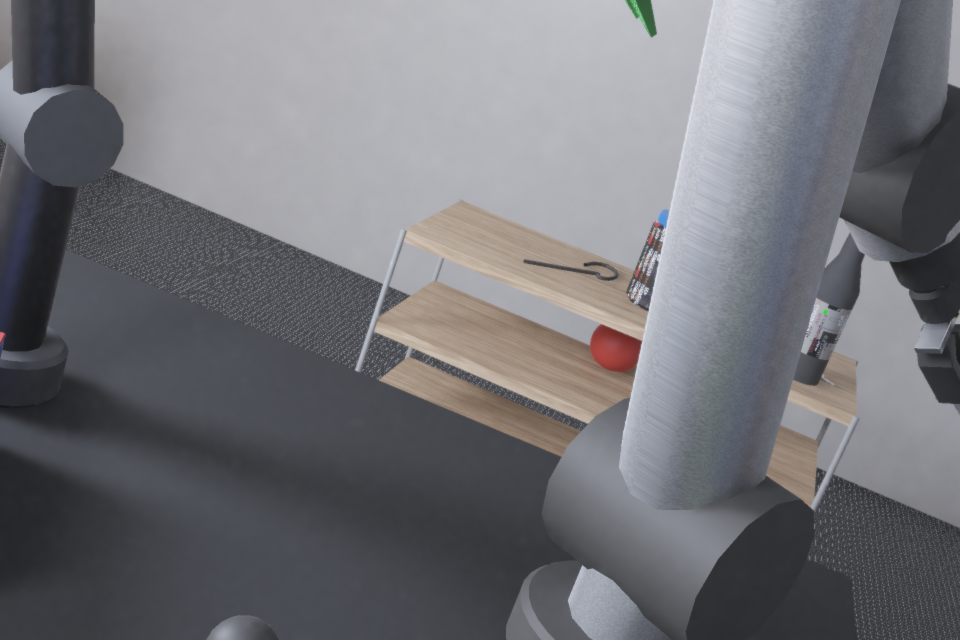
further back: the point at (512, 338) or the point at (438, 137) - the point at (438, 137)
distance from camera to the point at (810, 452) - 1.91 m
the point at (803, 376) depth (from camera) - 1.72 m
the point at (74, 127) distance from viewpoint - 0.78 m
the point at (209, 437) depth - 0.89 m
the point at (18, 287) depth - 0.82 m
